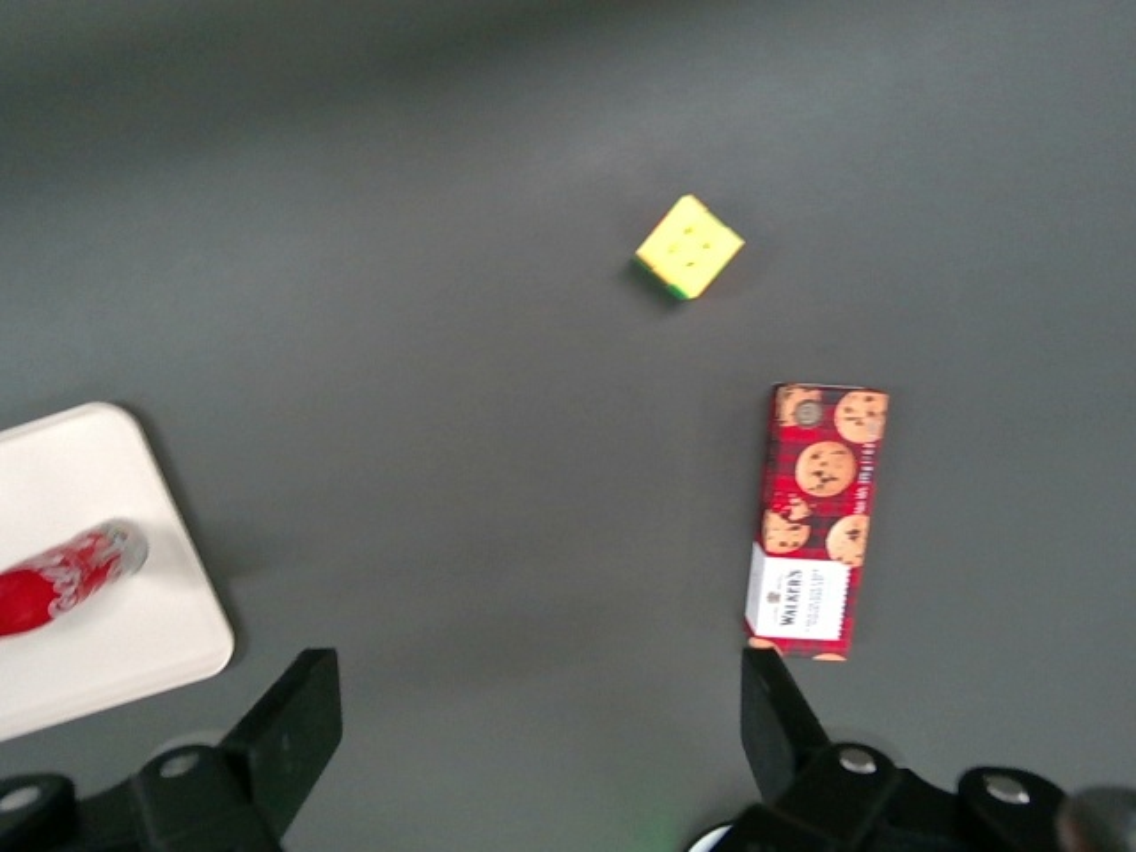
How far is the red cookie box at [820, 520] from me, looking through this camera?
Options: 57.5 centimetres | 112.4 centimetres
57.5 centimetres

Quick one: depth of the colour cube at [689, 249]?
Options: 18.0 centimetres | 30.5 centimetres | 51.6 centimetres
51.6 centimetres

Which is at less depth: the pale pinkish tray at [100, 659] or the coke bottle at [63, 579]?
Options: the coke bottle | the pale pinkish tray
the coke bottle

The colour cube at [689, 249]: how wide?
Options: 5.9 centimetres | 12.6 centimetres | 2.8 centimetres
5.9 centimetres

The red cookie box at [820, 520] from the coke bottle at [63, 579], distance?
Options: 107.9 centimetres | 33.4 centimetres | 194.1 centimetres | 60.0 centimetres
60.0 centimetres

